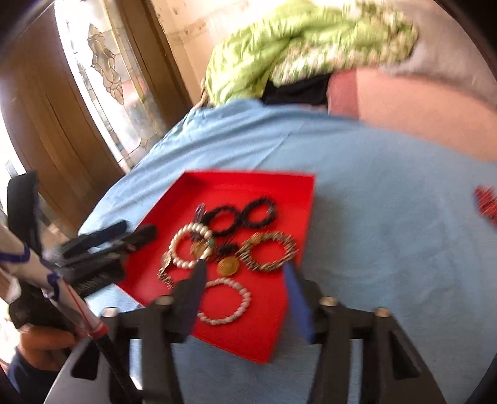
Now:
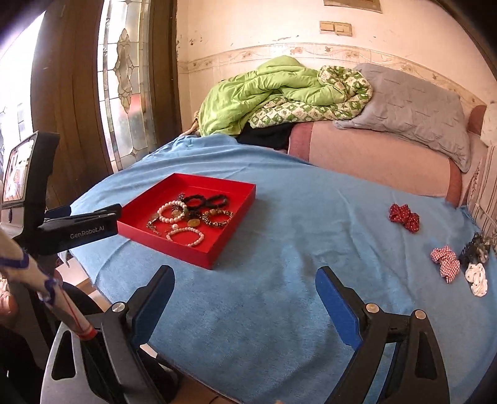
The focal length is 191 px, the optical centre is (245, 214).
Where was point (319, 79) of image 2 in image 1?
[346, 17]
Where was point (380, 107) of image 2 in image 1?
[432, 48]
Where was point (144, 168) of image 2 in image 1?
[150, 166]
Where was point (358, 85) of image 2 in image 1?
[400, 20]
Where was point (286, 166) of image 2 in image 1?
[338, 130]
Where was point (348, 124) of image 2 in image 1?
[399, 70]
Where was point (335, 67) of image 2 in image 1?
[363, 1]
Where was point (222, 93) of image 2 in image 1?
[228, 51]
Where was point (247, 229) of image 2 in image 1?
[318, 268]
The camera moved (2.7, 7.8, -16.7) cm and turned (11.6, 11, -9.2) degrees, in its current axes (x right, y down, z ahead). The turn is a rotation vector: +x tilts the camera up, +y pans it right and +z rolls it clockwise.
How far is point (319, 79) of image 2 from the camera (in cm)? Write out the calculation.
Match in image 1: (346, 17)
Lens distortion: too large to triangulate
Depth ≈ 60.8 cm
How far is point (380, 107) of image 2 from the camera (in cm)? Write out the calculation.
Match in image 1: (432, 48)
Lens distortion: too large to triangulate
Depth ≈ 49.7 cm
